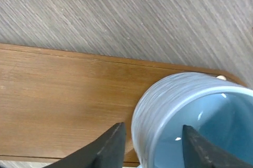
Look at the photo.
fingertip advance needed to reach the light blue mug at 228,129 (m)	0.029
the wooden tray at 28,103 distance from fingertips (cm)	11.6
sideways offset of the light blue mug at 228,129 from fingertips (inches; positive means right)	2.6
